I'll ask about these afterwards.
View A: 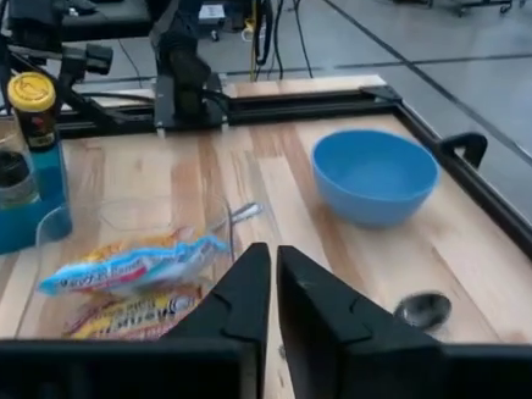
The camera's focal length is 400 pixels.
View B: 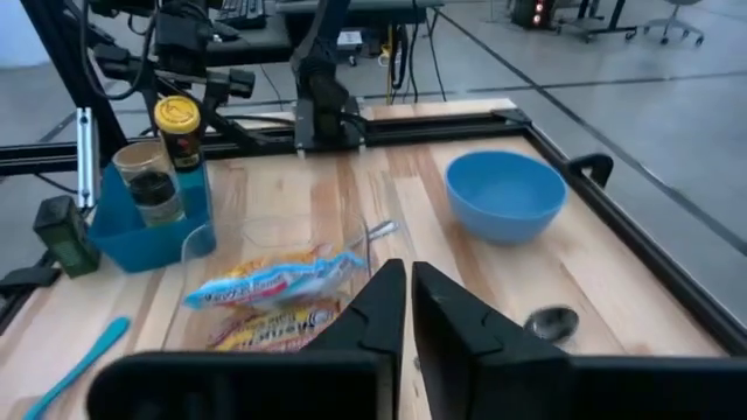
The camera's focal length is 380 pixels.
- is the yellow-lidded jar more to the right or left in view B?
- Left.
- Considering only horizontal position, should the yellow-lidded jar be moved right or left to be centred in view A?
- Right.
